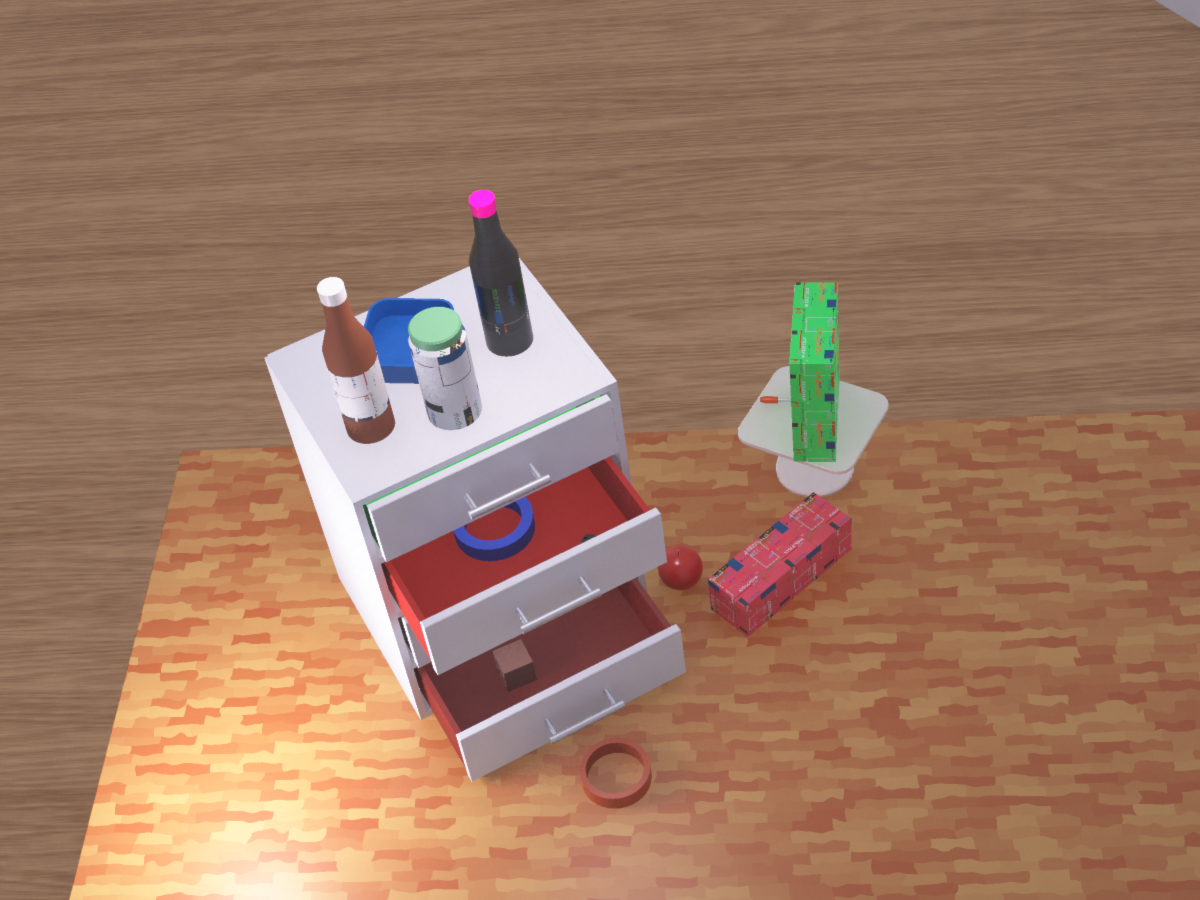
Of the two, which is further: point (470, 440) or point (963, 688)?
point (963, 688)

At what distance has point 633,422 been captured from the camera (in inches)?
151.92

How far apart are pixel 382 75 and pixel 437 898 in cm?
284.4

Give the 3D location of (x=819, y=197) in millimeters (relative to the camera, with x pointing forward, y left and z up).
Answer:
(4259, -496, 571)

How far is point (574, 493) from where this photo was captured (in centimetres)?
246.2

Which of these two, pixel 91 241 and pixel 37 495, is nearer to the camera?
pixel 37 495

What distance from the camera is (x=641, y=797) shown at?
7.922 feet

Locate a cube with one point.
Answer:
(514, 665)

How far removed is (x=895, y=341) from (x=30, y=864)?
1978 millimetres

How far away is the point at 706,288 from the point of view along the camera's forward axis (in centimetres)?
410.0

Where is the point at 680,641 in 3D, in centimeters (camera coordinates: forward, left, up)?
(247.0, -10.6, -25.1)

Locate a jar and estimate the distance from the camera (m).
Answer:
(444, 368), 2.174 m

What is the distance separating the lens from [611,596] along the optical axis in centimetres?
262.1

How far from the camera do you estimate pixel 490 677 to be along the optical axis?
2551mm

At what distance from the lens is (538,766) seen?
2465mm

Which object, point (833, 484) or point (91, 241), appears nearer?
point (833, 484)

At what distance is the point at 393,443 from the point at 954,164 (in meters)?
2.38

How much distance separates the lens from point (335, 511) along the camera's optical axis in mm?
2394

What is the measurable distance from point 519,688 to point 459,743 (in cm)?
16.8
